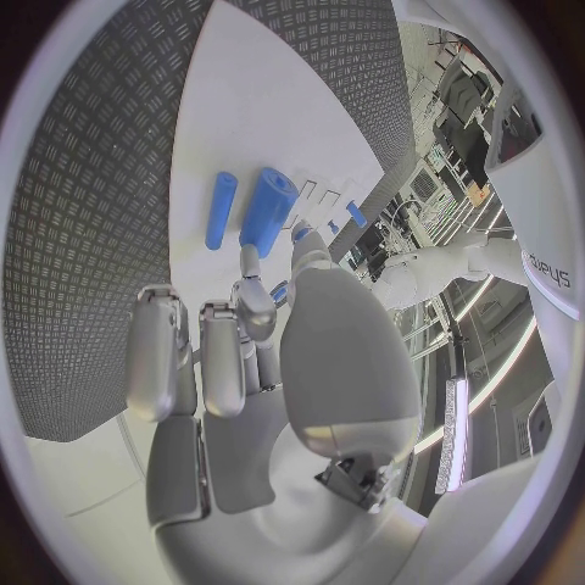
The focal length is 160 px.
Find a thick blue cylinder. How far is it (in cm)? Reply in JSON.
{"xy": [268, 209], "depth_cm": 12.1}
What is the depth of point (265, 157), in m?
0.119
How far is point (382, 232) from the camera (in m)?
1.570
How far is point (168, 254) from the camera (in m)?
0.126
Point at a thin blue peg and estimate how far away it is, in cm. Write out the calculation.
Position in the image: (219, 209)
Endpoints: (209, 248), (228, 173)
Apparent size = √((228 − 209)² + (248 − 173)²) = 77 px
Actual size ≈ 5.5 cm
Distance = focal length × actual size / apparent size = 160 × 5.5 / 77 = 11.4 cm
